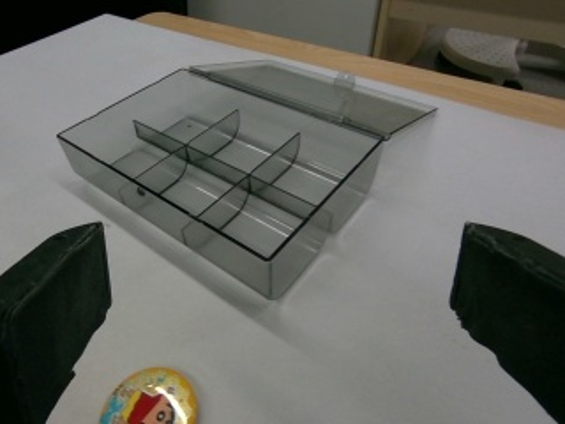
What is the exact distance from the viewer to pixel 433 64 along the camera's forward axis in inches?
69.70

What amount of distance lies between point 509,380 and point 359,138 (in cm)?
15.4

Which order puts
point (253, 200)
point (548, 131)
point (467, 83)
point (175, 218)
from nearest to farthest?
1. point (175, 218)
2. point (253, 200)
3. point (548, 131)
4. point (467, 83)

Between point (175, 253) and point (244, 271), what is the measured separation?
58 millimetres

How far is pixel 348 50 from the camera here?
144.5 centimetres

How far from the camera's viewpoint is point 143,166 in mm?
285

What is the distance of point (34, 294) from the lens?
5.8 cm

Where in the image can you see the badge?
[149,400]

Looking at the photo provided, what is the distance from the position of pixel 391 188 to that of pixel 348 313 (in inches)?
4.33

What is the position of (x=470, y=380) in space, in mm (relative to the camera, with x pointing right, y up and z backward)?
(85, -77, -183)

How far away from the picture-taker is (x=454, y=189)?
0.918 feet

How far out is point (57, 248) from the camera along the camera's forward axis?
7.0 cm

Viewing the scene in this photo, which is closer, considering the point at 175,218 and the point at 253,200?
the point at 175,218

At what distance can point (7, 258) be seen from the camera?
0.225 m

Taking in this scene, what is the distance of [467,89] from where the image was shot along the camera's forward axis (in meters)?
0.420

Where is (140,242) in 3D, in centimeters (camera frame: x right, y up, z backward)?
(-9.1, -2.0, -23.7)

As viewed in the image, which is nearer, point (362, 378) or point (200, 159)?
point (362, 378)

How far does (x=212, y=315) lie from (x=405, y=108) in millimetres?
257
